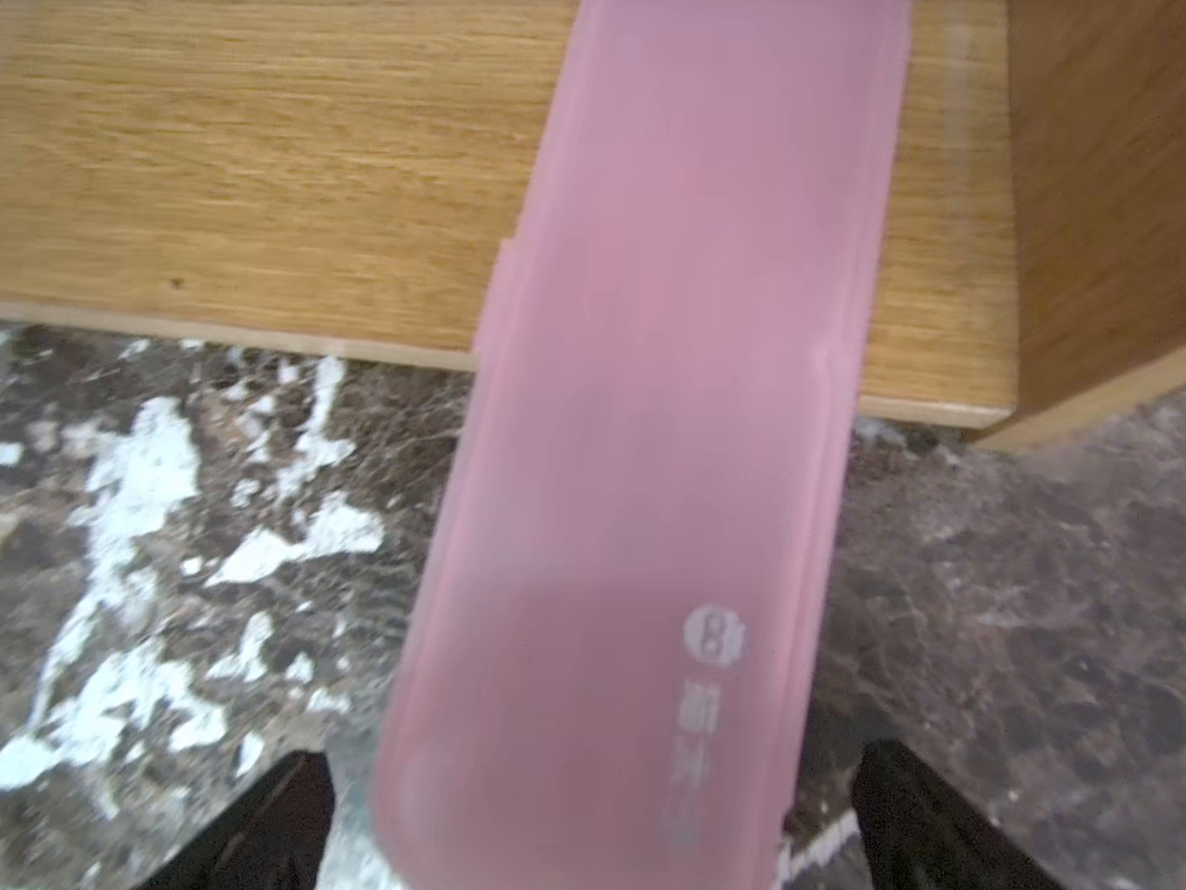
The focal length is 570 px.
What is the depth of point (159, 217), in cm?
15.6
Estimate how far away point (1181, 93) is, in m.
0.091
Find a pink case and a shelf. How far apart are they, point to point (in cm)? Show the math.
Pink case: at (664, 392), depth ≈ 11.2 cm
Shelf: at (234, 154), depth ≈ 15.7 cm
Gap across the image ≈ 13.1 cm
Depth gap = 15.7 - 11.2 = 4.5 cm
Total distance = √(gap across the image² + depth gap²) = √(13.1² + 4.5²) = 13.9 cm
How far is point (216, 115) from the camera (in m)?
0.161
